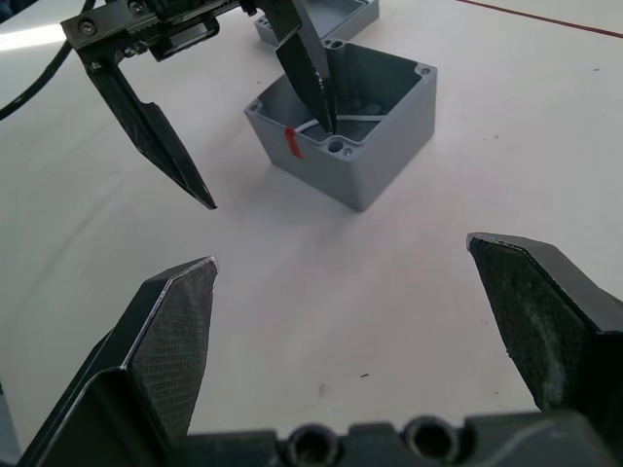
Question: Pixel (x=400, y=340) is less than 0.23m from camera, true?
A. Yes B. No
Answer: A

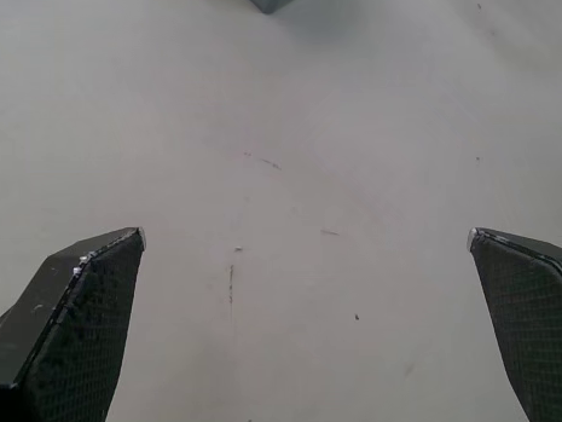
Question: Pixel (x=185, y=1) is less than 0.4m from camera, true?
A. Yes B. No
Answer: A

